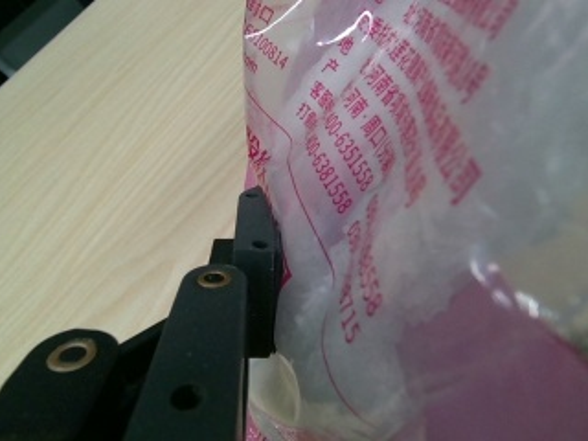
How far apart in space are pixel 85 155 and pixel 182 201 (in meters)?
0.109

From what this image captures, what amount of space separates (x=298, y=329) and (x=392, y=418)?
0.079ft

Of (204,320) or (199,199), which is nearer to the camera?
(204,320)

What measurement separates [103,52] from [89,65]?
0.018 meters

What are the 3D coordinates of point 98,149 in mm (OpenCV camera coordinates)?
(-135, -49, 267)

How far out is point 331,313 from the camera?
0.262ft

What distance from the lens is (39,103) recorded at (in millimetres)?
339

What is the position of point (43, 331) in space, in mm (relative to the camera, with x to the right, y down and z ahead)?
(-130, 58, 198)

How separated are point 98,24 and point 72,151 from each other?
0.604 feet

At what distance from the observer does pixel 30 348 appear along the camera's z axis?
0.195 metres

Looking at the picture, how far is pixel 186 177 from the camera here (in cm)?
22.1

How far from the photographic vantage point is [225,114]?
23.8 centimetres

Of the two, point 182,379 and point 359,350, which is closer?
point 182,379

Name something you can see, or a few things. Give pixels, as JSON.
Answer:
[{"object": "bag", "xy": [434, 239]}]

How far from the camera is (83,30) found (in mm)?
390

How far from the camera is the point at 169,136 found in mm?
246

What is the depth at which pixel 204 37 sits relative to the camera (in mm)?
294
